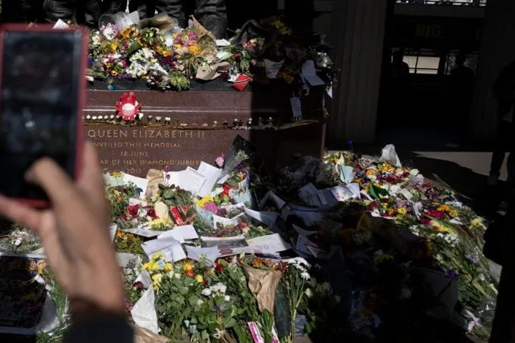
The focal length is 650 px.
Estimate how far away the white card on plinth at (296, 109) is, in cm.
688.7
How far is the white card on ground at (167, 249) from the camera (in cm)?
491.4
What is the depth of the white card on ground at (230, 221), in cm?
572.3
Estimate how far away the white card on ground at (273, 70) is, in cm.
680.5
